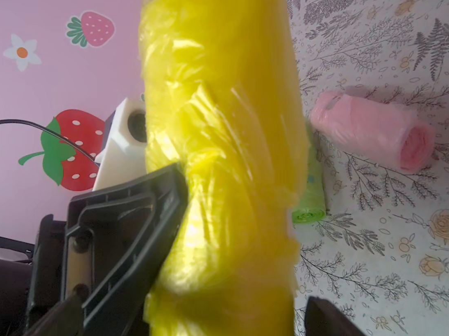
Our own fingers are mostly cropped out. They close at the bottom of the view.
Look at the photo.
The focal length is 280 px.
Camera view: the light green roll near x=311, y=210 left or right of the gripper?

right

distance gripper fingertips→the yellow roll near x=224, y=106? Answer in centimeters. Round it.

7

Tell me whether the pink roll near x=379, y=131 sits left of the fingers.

No

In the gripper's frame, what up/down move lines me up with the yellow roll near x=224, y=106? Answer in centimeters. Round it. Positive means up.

7

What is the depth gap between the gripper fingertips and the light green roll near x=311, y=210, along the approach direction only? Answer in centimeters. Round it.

23

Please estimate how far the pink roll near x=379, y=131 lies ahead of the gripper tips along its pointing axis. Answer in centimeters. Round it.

20

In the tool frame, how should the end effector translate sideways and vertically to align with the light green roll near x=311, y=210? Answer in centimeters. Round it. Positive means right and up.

(15, -12)

